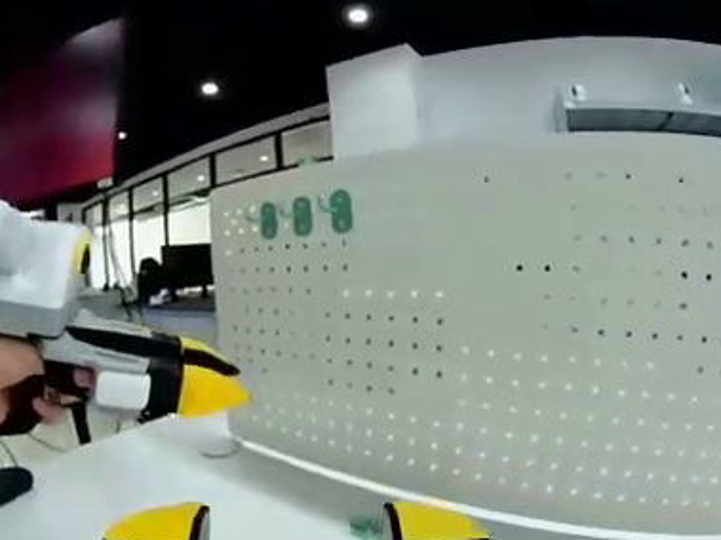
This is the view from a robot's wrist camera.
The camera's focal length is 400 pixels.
Seen from the camera, the spot at pixel <337, 149> lies at a depth of 294.3 cm.
Ranking the spot at pixel <221, 367> and the green hook at <366, 529> by depth, the farther comes out as the green hook at <366, 529>.
In terms of distance to the camera, between the pegboard at <537, 343> and the spot at pixel <427, 521> the larger belongs to the pegboard at <537, 343>.
The distance between the camera and the spot at pixel <564, 149> comes out to 30.6 cm.
Measured from the camera, the spot at pixel <428, 57> is 283.2 cm away.
The pegboard at <537, 343> lies at a distance from the green hook at <366, 529> of about 24.1 cm.
From the camera's viewpoint, the closer of the spot at pixel <514, 84> and the spot at pixel <153, 455> is the spot at pixel <153, 455>.
